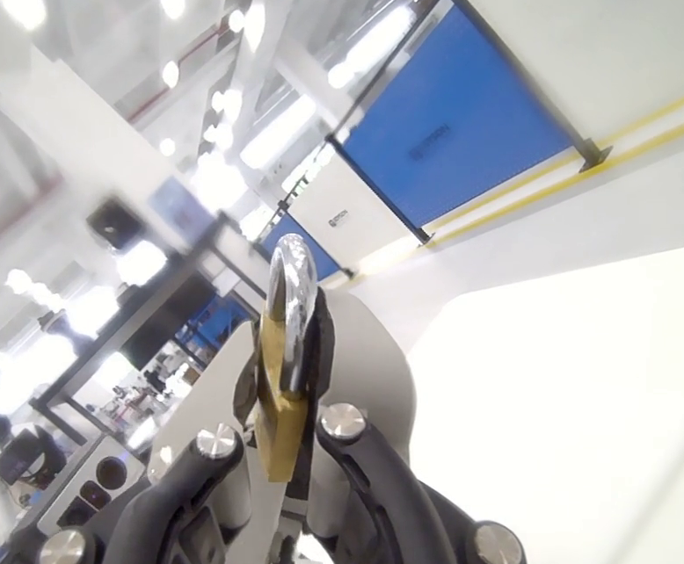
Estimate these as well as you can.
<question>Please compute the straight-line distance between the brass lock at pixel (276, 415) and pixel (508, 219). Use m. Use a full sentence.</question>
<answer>The Euclidean distance from the brass lock at pixel (276, 415) to pixel (508, 219) measures 2.752m.</answer>
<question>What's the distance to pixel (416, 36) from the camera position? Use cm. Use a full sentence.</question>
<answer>In this image, the depth of pixel (416, 36) is roughly 240.5cm.</answer>
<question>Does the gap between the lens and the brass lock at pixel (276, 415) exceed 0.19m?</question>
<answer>no</answer>
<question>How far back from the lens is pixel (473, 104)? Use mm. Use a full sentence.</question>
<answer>From the viewpoint of this photo, pixel (473, 104) is 2516mm away.</answer>
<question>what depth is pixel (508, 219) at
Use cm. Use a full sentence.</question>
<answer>The distance from the camera to pixel (508, 219) is 264.1cm.</answer>
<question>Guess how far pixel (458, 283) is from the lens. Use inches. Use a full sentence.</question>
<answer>In camera coordinates, pixel (458, 283) has a depth of 101.0in.</answer>
